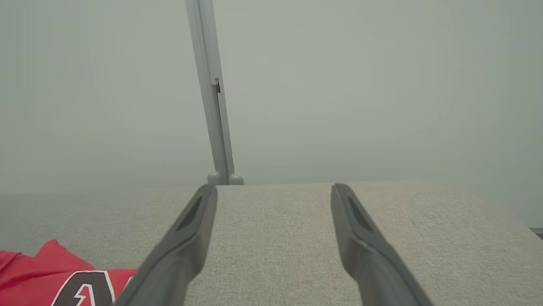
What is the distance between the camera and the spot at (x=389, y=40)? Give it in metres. 0.629 metres
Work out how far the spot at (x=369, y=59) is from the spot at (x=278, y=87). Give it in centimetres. 21.6 centimetres
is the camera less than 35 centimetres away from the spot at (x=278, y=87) Nope
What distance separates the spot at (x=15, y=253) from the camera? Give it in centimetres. 26.8 centimetres
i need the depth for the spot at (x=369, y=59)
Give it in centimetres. 64.7 centimetres
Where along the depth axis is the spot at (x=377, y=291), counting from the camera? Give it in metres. 0.067 metres
